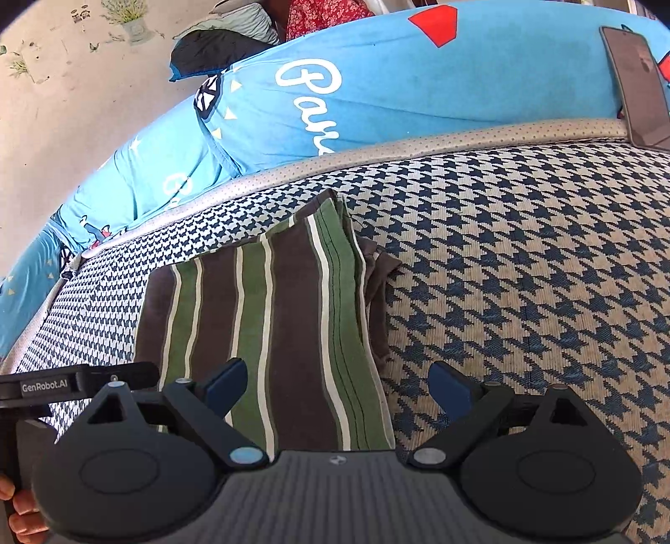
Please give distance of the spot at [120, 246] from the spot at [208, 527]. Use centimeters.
69.7 cm

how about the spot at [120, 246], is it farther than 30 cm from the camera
yes

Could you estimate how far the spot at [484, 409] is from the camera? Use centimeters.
I'd say 7.2 cm.

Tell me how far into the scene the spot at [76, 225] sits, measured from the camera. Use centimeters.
Roughly 63.1 cm.

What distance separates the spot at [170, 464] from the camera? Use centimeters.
Roughly 4.8 cm.

